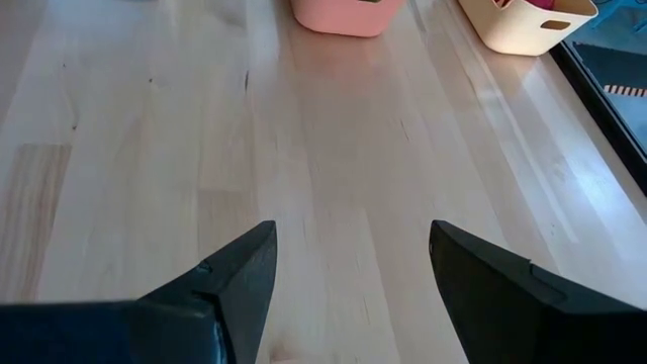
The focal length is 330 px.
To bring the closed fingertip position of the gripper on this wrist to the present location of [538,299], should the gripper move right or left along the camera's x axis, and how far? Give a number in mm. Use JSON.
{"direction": "right", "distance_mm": 30}

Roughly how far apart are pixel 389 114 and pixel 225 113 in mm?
172

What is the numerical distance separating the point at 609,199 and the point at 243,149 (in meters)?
0.427

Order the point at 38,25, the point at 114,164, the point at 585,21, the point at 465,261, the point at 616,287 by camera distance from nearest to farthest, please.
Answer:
the point at 465,261
the point at 114,164
the point at 38,25
the point at 616,287
the point at 585,21

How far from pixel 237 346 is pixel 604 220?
0.452m

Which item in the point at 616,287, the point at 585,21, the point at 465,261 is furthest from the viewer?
the point at 585,21

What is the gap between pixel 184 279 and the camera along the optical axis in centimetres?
6.6

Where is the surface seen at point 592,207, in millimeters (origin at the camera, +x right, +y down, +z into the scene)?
(312, 30, 373)

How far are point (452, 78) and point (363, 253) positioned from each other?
0.279 m

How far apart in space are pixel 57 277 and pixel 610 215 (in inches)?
20.88

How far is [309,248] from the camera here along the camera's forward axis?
0.262 m

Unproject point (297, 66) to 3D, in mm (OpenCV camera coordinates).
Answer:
(-27, -126, 357)

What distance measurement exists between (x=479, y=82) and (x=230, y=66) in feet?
1.049

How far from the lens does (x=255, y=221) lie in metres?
0.260

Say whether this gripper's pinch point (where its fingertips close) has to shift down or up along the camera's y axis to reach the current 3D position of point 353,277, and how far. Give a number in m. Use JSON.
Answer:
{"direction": "down", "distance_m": 0.057}

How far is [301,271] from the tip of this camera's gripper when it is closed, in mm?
153

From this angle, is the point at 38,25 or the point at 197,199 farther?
the point at 38,25

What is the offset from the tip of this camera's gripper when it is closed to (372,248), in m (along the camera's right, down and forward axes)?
(0.032, 0.037, 0.167)

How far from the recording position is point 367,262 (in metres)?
0.269

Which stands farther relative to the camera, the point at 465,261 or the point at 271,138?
the point at 271,138

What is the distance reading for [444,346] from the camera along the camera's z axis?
0.830ft

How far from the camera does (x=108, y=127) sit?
0.872ft

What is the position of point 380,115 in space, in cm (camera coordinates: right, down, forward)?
(6.3, -7.1, 35.3)

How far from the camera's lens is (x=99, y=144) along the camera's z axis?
25.7cm

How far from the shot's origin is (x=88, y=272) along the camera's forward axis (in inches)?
8.43

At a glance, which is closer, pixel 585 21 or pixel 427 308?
pixel 427 308

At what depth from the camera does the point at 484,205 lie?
33.2 cm
